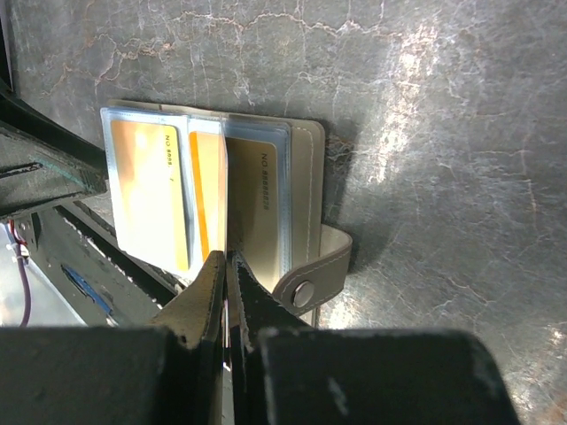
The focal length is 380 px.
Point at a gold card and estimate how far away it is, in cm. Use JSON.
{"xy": [147, 152], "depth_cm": 21.0}
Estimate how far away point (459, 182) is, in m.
0.117
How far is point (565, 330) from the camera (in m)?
0.108
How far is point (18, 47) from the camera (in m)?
0.339
